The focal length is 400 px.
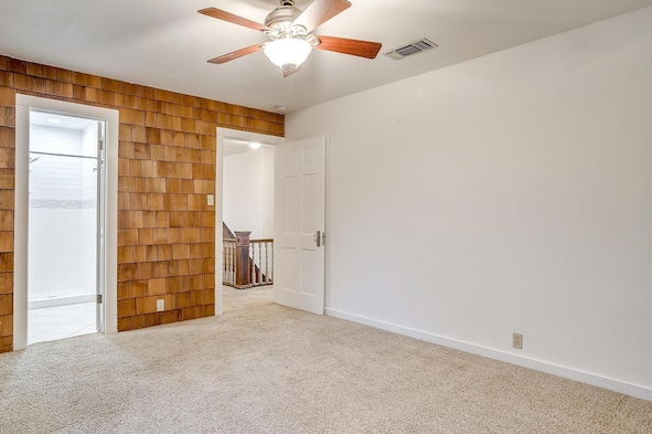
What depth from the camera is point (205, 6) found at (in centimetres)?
264

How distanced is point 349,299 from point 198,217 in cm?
202

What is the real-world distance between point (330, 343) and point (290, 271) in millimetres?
1687

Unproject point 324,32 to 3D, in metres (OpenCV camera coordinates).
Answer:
(-0.01, -1.39, 3.03)

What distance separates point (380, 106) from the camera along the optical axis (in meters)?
4.36

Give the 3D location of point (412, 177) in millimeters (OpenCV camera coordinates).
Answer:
(866, -400, 4075)

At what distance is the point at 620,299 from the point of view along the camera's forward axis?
2821 mm

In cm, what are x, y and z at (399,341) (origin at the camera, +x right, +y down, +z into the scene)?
(71, 120, 388)

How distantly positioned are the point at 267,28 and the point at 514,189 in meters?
2.30

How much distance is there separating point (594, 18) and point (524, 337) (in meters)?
2.41

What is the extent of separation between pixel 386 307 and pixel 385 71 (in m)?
2.40

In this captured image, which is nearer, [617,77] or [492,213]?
[617,77]

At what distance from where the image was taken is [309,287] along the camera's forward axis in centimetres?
506

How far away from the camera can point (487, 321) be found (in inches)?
138

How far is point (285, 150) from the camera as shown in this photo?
5385mm

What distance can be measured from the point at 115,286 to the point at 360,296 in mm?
2603

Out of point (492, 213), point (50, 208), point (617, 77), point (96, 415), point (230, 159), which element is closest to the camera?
point (96, 415)

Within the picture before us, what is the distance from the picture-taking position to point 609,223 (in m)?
2.87

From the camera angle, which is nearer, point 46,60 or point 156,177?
point 46,60

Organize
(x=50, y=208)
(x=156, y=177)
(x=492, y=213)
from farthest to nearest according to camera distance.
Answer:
(x=50, y=208) > (x=156, y=177) > (x=492, y=213)

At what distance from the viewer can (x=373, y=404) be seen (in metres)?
2.57

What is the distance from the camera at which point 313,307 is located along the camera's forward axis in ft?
16.4

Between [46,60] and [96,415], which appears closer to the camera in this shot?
[96,415]
